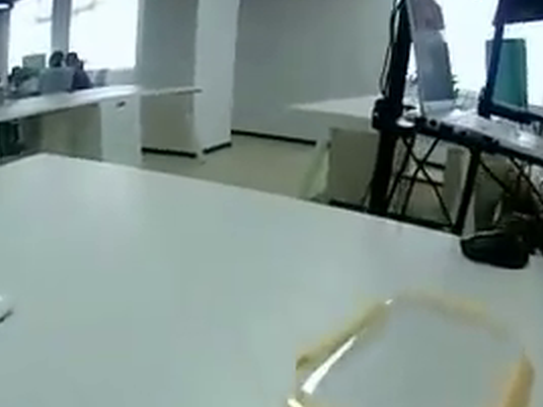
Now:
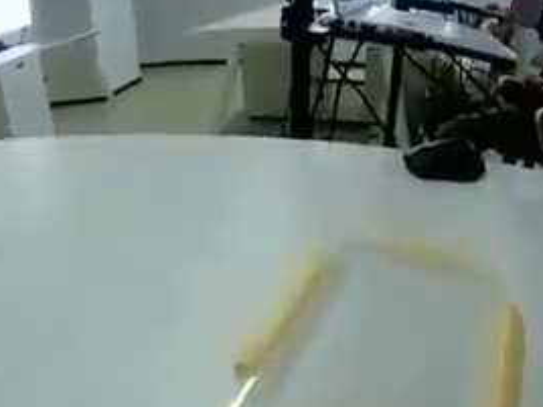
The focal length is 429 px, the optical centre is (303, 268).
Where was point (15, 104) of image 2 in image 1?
[109, 140]
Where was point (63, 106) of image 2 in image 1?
[154, 153]
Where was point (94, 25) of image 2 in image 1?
[195, 82]
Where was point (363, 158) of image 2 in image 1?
[426, 237]
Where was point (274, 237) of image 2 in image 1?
[343, 283]
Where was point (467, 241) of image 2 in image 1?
[500, 311]
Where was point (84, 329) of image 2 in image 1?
[176, 315]
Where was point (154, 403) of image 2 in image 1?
[227, 375]
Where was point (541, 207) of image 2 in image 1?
out of view
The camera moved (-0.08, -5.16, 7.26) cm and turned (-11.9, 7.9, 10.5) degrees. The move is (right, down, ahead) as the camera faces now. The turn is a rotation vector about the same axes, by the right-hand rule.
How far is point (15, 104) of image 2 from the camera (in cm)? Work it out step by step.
Same point in image 1: (109, 140)
Lens distortion: too large to triangulate
Depth by eye ≈ 213.5 cm
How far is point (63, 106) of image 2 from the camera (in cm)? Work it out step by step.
Same point in image 1: (154, 153)
Lens distortion: too large to triangulate
Depth by eye ≈ 350.2 cm
